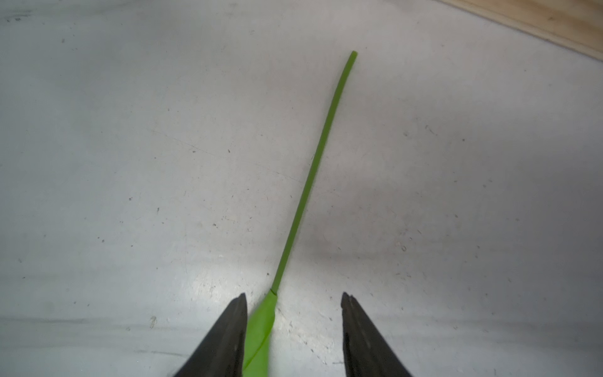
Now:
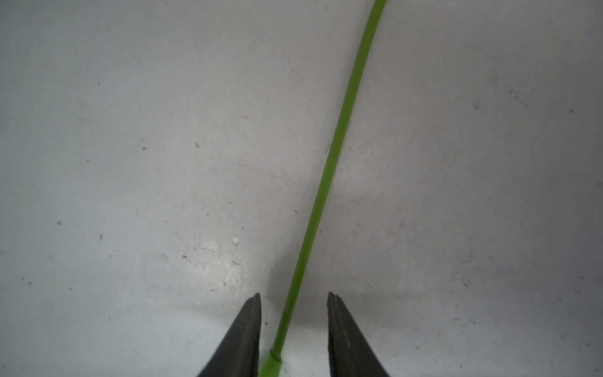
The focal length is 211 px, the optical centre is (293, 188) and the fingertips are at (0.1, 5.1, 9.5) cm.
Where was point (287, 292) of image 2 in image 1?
[282, 252]
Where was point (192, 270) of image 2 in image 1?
[219, 234]
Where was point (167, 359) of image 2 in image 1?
[195, 299]
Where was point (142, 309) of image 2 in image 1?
[181, 261]
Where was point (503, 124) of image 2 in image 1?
[422, 145]
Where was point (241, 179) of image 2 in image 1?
[256, 174]
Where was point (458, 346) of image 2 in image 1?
[399, 293]
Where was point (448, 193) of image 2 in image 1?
[389, 188]
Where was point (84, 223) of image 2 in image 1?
[147, 199]
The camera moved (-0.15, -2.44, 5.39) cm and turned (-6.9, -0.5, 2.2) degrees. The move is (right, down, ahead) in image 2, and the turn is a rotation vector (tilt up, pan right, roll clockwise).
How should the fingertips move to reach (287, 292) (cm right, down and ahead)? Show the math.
In image 1: (282, 252)
Lens distortion: small
Corrected for the turn = (282, 252) rotated by (6.9, 0.5, -2.2) degrees = (286, 225)
Parallax in y = 225 - 292 = -67 px
Pixels from centre = 225 - 188 = 37 px
Depth = (focal length × move down - pixels from centre × move ahead) / parallax = (211 × (-2.44) - 37 × 5.39) / (-67) = (-514.84 - 199.43) / (-67) = -714.27 / (-67) = 10.7 cm
Right of the camera ≈ -0.3 cm
Down from the camera ≈ 4.9 cm
From the fingertips = (right, down, depth) - fingertips = (-0.3, 4.9, 10.7) - (0.1, 5.1, 9.5) = (-0.4, -0.2, 1.2) cm
Between the fingers? maybe
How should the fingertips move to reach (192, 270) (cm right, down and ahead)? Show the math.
In image 1: (219, 234)
Lens distortion: small
Corrected for the turn = (219, 234) rotated by (6.9, 0.5, -2.2) degrees = (224, 211)
Parallax in y = 211 - 270 = -59 px
Pixels from centre = 211 - 188 = 23 px
Depth = (focal length × move down - pixels from centre × move ahead) / parallax = (211 × (-2.44) - 23 × 5.39) / (-59) = (-514.84 - 123.97) / (-59) = -638.81 / (-59) = 10.8 cm
Right of the camera ≈ -5.1 cm
Down from the camera ≈ 3.9 cm
From the fingertips = (right, down, depth) - fingertips = (-5.1, 3.9, 10.8) - (0.1, 5.1, 9.5) = (-5.2, -1.2, 1.3) cm
Between the fingers? no
